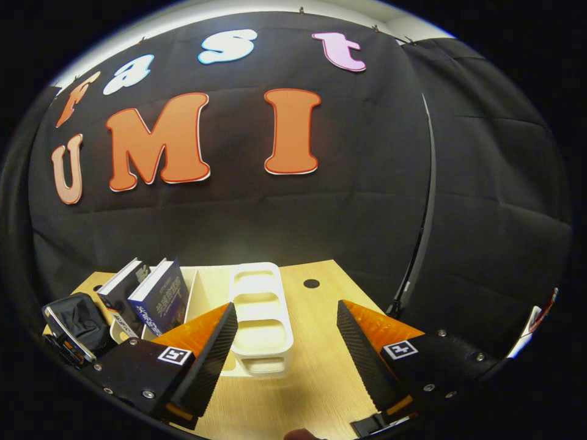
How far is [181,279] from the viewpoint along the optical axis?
0.318m

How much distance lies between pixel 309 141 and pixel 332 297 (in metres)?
0.504

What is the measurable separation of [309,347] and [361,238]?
47.9 cm

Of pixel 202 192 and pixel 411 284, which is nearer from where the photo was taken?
pixel 202 192

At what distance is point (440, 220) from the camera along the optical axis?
1.943 feet

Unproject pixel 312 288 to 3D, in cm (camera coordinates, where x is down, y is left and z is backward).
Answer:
(23.4, -6.1, -55.4)

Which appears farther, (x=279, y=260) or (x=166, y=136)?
(x=279, y=260)

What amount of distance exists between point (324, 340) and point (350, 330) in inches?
13.08

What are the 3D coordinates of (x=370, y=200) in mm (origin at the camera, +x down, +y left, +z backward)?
(-79, -266, -638)

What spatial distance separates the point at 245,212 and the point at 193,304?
0.332 m

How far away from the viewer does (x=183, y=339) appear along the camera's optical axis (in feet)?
0.247

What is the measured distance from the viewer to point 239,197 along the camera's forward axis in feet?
1.747

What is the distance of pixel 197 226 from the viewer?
21.14 inches

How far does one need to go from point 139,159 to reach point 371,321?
62.5cm

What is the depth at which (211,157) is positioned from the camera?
18.36 inches

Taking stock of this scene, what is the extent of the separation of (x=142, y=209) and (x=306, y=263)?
1.968 ft

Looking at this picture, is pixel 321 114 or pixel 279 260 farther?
pixel 279 260

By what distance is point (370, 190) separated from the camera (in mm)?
626

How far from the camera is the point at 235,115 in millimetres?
434

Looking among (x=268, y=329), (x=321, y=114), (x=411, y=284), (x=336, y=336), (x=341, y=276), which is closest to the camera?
(x=268, y=329)

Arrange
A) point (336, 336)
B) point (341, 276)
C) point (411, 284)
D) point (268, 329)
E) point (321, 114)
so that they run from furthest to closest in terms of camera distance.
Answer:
point (411, 284), point (341, 276), point (321, 114), point (336, 336), point (268, 329)

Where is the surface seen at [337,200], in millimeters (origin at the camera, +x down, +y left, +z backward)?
(-70, -142, -612)

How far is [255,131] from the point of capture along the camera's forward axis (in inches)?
18.41
